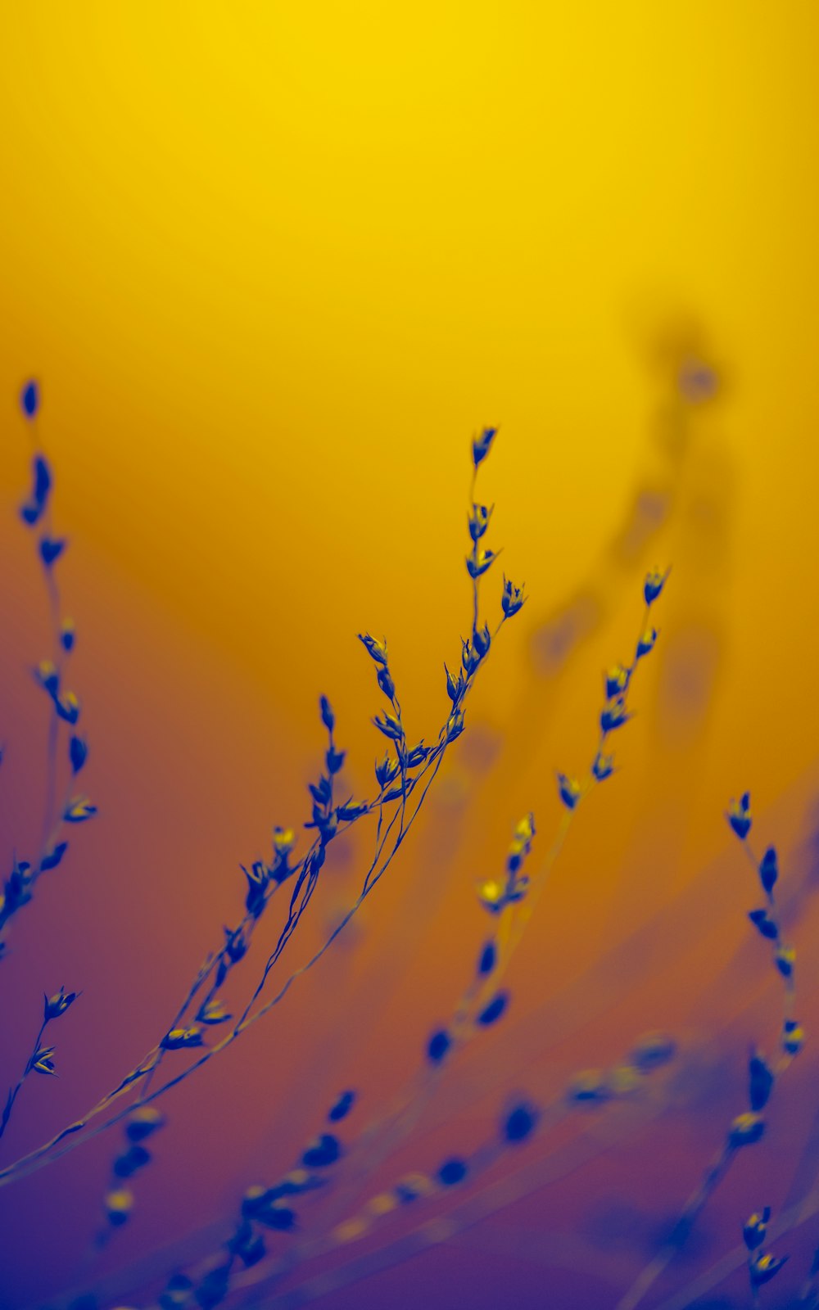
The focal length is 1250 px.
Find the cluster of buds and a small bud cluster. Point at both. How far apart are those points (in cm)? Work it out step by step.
Cluster of buds: pixel (771, 917), depth ≈ 14.5 cm
Small bud cluster: pixel (615, 702), depth ≈ 14.3 cm
Gap in the image plane ≈ 3.1 cm
Depth gap = 14.5 − 14.3 = 0.2 cm
Distance = √(gap in the image plane² + depth gap²) = √(3.1² + 0.2²) = 3.1 cm
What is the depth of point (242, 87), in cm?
18.1
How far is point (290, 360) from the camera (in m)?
0.188
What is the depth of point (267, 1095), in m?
0.185
